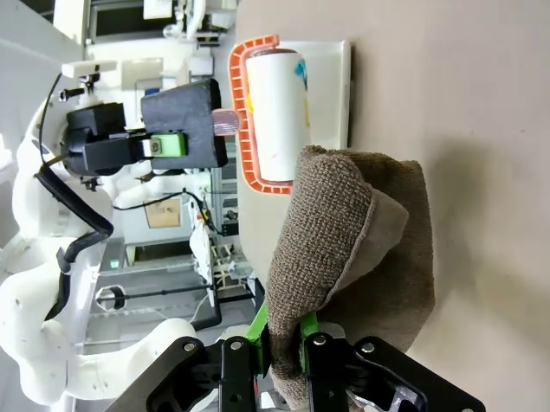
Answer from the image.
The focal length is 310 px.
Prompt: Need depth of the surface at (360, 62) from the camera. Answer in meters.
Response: 0.260 m

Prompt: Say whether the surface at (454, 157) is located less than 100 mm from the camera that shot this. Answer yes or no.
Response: no

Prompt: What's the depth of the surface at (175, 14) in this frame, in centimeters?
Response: 390.1 cm

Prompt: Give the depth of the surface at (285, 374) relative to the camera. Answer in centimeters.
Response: 12.2 cm

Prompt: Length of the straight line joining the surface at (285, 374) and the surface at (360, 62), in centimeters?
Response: 25.5 cm

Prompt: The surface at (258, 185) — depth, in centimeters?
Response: 28.1 cm

